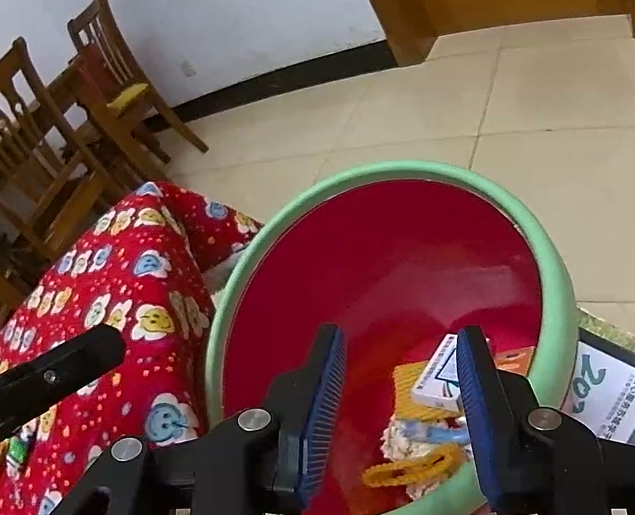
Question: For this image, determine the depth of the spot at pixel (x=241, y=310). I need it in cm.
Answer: It's roughly 32.9 cm from the lens.

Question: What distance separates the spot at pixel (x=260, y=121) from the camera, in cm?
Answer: Maybe 186.0 cm.

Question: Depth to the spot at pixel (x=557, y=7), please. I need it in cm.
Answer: Estimated at 120.6 cm.

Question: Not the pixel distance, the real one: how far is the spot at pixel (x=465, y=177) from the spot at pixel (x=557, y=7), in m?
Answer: Close to 1.490 m.

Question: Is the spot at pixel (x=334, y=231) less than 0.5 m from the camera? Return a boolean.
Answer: true

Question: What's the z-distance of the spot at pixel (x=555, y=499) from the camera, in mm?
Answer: It's about 55 mm away.

